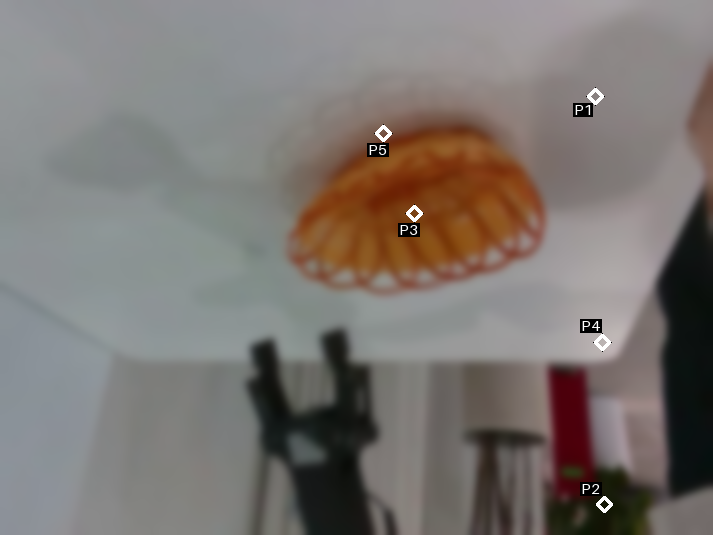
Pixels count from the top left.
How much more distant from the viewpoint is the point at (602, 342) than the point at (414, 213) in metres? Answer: 0.234 m.
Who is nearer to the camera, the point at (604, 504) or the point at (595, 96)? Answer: The point at (595, 96).
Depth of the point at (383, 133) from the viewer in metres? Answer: 0.395 m.
